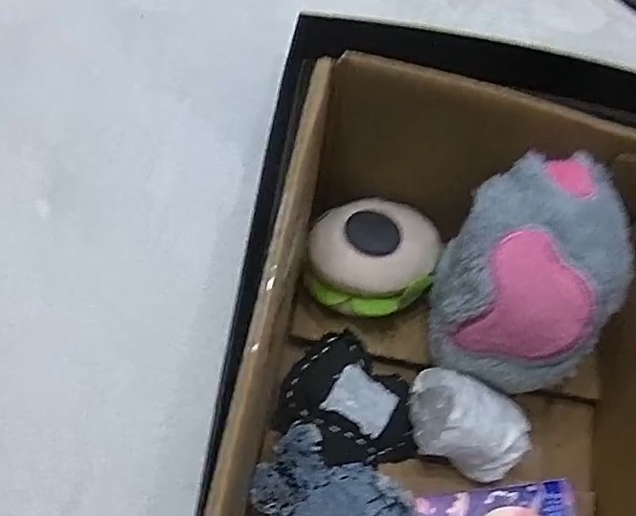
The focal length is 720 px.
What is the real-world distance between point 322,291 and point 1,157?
0.682 ft

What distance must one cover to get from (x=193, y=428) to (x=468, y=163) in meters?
0.161

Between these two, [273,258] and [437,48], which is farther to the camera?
[437,48]

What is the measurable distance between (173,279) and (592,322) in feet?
0.619

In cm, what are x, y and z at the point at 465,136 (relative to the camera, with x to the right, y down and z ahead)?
(6.0, -5.1, 28.6)

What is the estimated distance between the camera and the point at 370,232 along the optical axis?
0.300m

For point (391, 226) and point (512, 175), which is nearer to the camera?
point (512, 175)

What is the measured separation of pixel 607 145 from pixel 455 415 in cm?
12.9

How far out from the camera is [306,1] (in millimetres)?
463

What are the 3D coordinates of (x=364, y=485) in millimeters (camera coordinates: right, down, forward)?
(17, 81, 245)

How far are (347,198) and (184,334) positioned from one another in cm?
9.6

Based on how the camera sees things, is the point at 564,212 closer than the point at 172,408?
Yes

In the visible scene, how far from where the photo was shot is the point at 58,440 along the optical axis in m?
0.280

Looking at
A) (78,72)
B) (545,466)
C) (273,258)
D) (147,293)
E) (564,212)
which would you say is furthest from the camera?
(78,72)

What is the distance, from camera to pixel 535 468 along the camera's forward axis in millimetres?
286

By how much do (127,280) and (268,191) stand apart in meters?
0.079

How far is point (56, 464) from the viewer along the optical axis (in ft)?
0.900

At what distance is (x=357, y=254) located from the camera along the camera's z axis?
29.3cm

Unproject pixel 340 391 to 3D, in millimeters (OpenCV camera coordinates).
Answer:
(9, 51, 272)

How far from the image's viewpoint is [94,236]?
13.49 inches

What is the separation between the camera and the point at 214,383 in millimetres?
301

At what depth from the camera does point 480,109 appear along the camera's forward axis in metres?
0.275

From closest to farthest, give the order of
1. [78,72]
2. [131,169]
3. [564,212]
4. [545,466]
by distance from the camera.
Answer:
1. [564,212]
2. [545,466]
3. [131,169]
4. [78,72]
